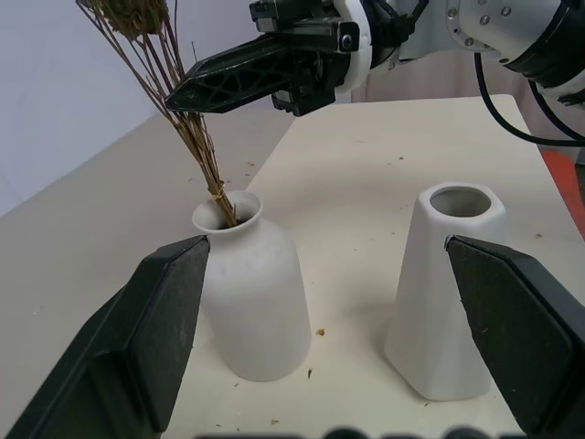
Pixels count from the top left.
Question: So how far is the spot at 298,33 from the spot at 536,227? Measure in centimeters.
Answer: approximately 30.7 cm

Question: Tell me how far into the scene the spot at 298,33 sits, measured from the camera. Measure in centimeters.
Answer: approximately 18.7 cm

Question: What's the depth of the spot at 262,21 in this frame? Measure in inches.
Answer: approximately 8.1 in

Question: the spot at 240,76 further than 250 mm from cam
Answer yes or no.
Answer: no

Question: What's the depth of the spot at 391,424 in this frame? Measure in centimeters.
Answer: approximately 23.0 cm

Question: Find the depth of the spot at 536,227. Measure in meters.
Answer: approximately 0.351 m

